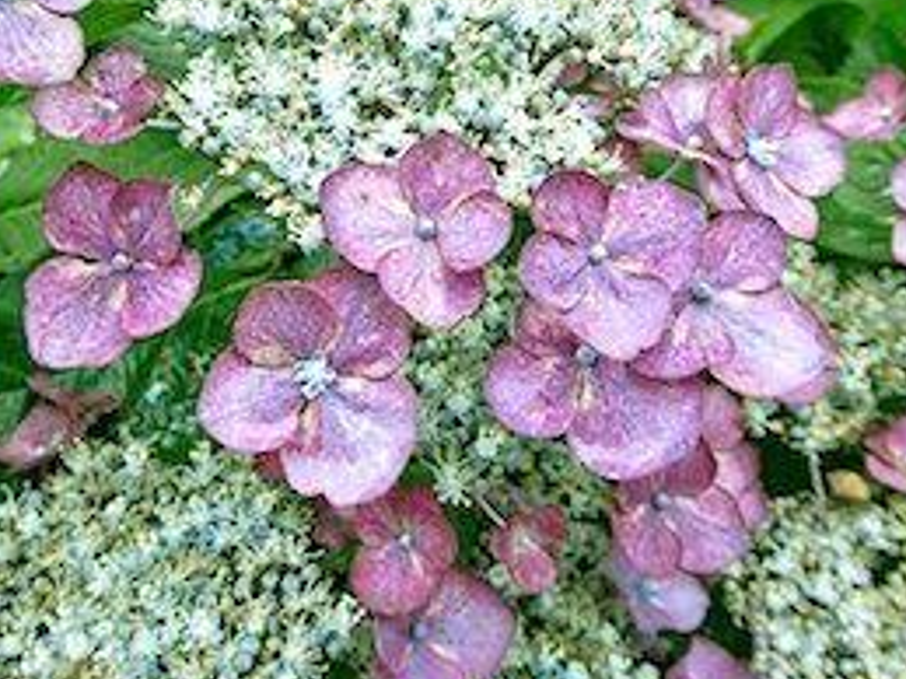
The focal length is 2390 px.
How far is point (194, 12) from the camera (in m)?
0.38
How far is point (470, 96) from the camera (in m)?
0.37
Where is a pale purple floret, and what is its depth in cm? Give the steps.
Location: (320, 386)
Opposite edges: (281, 285), (362, 502)
Size in the image = √((362 - 281)² + (502 - 285)²) = 232 px
Actual size ≈ 3.4 cm
Depth = focal length · actual size / size in the image = 2390 · 3.4 / 232 = 35.0 cm
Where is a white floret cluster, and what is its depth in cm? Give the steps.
Location: (411, 22)
Opposite edges: (159, 22), (669, 1)
Size in the image = √((669 - 159)² + (22 - 1)²) = 510 px
Actual size ≈ 8.2 cm
Depth = focal length · actual size / size in the image = 2390 · 8.2 / 510 = 38.4 cm
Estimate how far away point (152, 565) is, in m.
0.38
